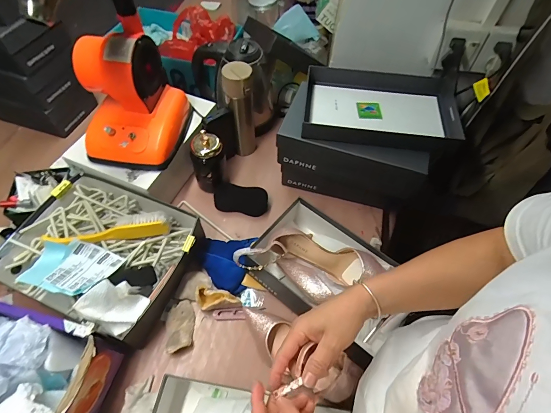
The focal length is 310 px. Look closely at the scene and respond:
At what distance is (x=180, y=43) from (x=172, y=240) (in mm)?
503

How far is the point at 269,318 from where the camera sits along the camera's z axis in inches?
23.32

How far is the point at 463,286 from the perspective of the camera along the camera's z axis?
1.242ft

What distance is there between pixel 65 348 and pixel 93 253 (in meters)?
0.184

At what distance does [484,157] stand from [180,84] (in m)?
0.824

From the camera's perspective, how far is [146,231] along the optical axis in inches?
25.34

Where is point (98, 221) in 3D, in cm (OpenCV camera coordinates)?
(-36.3, 3.1, 64.6)

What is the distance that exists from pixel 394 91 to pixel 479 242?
42.7cm

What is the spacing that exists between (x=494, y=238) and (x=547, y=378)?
21.2cm

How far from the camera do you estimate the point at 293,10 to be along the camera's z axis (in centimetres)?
92.0

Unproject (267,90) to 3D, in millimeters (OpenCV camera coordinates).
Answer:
(-20, -305, 824)

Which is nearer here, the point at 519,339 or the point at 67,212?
the point at 519,339

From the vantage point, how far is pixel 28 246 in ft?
1.987

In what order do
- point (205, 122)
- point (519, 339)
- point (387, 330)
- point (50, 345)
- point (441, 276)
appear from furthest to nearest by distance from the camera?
point (205, 122) → point (387, 330) → point (50, 345) → point (441, 276) → point (519, 339)

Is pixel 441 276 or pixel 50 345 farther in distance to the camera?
pixel 50 345

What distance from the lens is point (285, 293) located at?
57.2 centimetres

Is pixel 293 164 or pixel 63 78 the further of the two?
pixel 63 78

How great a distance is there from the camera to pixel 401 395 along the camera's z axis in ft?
1.133

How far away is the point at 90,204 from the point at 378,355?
2.057 feet

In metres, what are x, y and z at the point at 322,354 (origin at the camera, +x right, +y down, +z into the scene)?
(0.054, 0.170, 0.360)

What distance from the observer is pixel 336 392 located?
0.462 m

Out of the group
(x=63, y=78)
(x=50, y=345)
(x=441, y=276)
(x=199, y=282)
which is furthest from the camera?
(x=63, y=78)

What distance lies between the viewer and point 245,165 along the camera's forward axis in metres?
0.836
